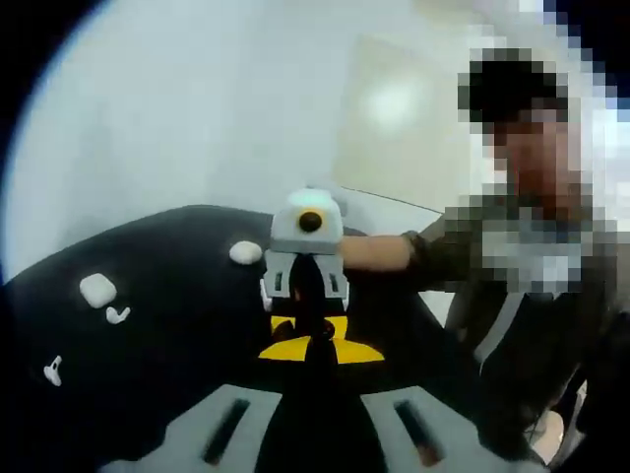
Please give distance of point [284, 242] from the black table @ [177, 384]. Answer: 175 mm
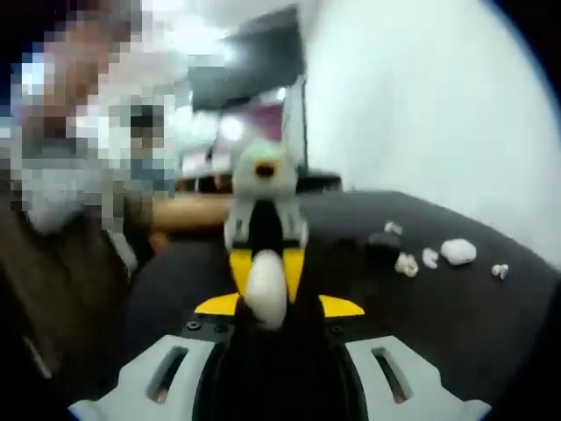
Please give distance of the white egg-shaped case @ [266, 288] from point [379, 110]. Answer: 901 mm
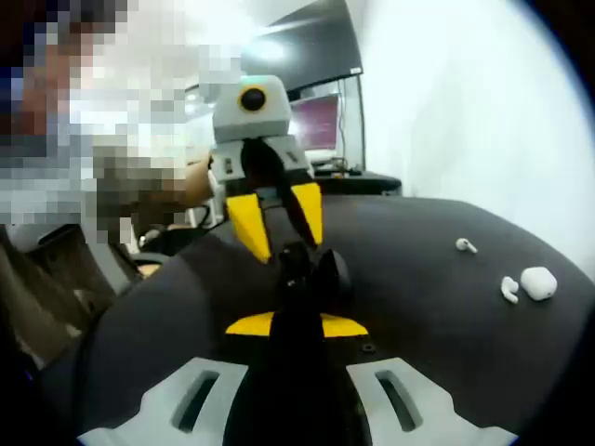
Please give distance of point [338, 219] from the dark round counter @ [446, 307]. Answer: 254 mm
